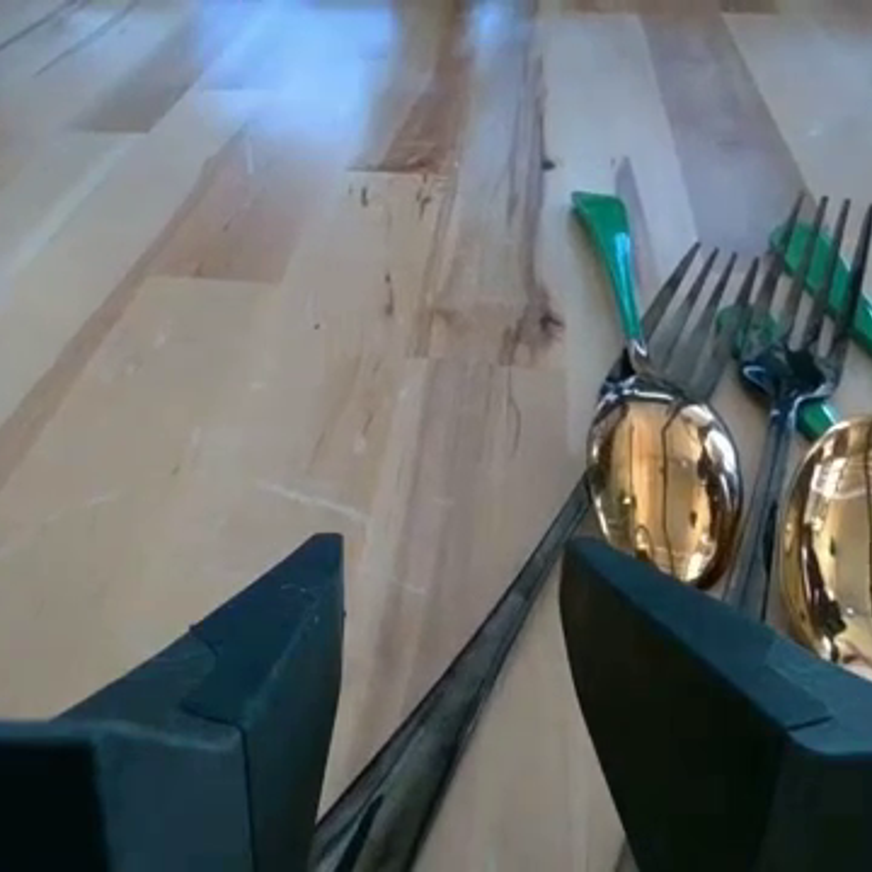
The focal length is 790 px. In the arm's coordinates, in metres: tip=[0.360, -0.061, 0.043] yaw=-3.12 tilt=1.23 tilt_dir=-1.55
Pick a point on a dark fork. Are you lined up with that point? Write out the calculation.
Dark fork: pixel (485, 655)
Going straight down, the gripper lands at: (424, 746)
Offset right in the image ≈ 0.012 m
Offset up in the image ≈ 0.018 m
Image right, in the arm's axes = (cos(yaw), sin(yaw)) = (cos(-3.12), sin(-3.12)) = (-1.000, -0.022)
Image up, in the arm's axes = (-sin(yaw), cos(yaw)) = (0.022, -1.000)
Move = offset right · image right + offset up · image up = 0.012 · (-1.000, -0.022) + 0.018 · (0.022, -1.000) = (-0.012, -0.018) m
New position = tip + move = (0.360, -0.061) + (-0.012, -0.018) = (0.348, -0.079) m
Distance to move = √((-0.012)² + (-0.018)²) = 0.022 m
Lined up (within 0.02 m)? 0.022 ≥ 0.02, so no
